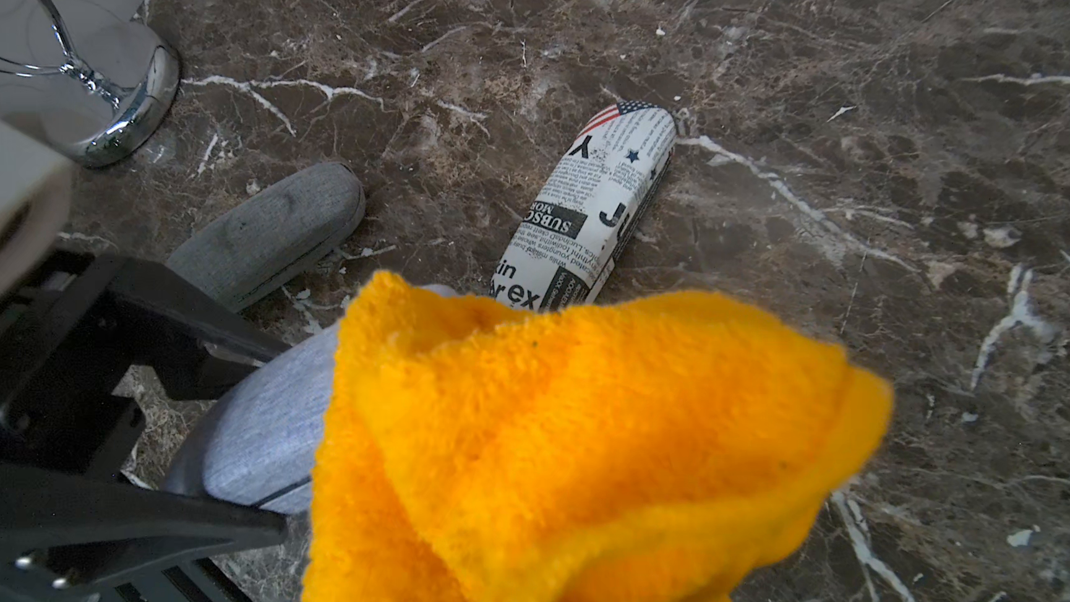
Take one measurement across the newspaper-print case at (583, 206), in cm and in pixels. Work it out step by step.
Actual size ≈ 6.2 cm
Edges: (545, 183), (632, 235)
Apparent size = √((632 - 545)² + (235 - 183)²) = 101 px
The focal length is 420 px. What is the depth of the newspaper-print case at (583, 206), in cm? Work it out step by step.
Distance from the camera = focal length · actual size / apparent size = 420 · 6.2 / 101 = 25.8 cm
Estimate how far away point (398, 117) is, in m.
0.341
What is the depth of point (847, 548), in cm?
21.2
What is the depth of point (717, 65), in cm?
28.9
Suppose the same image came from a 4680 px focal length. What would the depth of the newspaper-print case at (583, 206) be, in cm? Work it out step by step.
Distance from the camera = focal length · actual size / apparent size = 4680 · 6.2 / 101 = 287.3 cm
